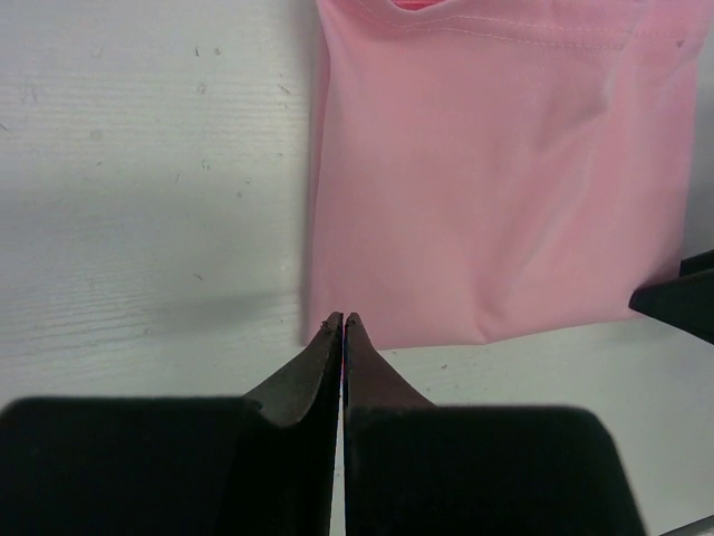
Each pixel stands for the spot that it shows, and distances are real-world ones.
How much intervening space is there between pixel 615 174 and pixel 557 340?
0.103 metres

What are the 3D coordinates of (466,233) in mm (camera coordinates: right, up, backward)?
(53, 19, -224)

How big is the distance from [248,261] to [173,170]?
4.9cm

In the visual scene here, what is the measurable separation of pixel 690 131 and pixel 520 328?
154 millimetres

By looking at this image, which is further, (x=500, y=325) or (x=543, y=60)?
(x=500, y=325)

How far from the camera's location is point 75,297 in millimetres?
177

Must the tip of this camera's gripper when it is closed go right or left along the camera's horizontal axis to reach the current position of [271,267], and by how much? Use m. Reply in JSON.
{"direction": "left", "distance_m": 0.035}

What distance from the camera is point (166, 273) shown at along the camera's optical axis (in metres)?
0.187

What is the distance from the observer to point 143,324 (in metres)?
0.188

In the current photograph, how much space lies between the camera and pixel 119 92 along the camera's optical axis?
0.546 ft

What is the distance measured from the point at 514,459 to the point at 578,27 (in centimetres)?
23.9

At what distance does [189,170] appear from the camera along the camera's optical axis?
0.181 metres

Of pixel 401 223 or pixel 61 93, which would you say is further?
pixel 401 223

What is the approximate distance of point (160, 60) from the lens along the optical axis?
0.553 feet

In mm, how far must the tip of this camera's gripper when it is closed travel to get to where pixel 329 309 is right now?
64

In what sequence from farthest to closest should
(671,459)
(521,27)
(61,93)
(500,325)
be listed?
(671,459) → (500,325) → (521,27) → (61,93)

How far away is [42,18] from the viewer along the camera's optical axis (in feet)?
0.505

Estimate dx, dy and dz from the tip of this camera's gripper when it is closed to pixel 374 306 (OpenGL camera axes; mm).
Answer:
(13, 7, -69)

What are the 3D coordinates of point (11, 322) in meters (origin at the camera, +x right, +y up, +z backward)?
(-0.141, -0.020, -0.172)

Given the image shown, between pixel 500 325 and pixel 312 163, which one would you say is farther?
pixel 500 325

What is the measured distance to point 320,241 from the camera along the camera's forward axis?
0.665 feet

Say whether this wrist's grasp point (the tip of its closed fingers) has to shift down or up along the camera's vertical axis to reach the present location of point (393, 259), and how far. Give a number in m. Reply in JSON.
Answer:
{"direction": "up", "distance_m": 0.030}

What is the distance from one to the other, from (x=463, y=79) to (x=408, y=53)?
3.0 centimetres

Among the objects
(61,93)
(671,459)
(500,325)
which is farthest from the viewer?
(671,459)

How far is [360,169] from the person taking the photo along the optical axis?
0.659ft

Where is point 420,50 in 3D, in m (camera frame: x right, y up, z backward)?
(0.025, 0.101, -0.197)

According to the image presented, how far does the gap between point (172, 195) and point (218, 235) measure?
2.4cm
